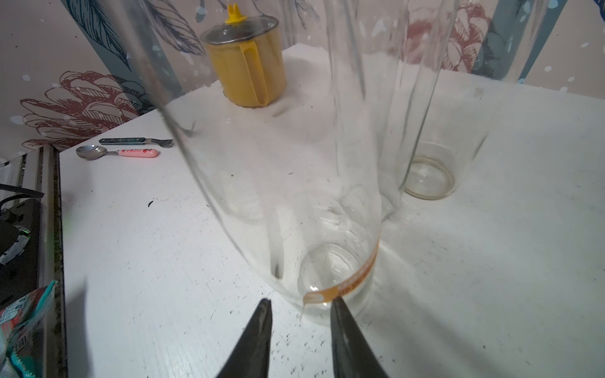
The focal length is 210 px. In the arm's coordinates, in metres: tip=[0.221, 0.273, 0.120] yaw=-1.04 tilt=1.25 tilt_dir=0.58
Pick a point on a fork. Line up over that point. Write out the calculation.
Fork: pixel (164, 143)
Where the gripper would land: (319, 356)
Offset right in the image ≈ -0.283 m
Offset up in the image ≈ 0.311 m
Image right, in the arm's axes = (cos(yaw), sin(yaw)) = (cos(-1.04), sin(-1.04)) = (0.506, -0.862)
Image up, in the arm's axes = (-sin(yaw), cos(yaw)) = (0.862, 0.506)
Move = offset right × image right + offset up × image up = -0.283 × (0.506, -0.862) + 0.311 × (0.862, 0.506) = (0.125, 0.401) m
Target = tip + move = (0.221, 0.273) + (0.125, 0.401) = (0.346, 0.674) m
Length of the move = √(0.125² + 0.401²) = 0.420 m
Lined up before the move (within 0.02 m)? 0.420 ≥ 0.02, so no
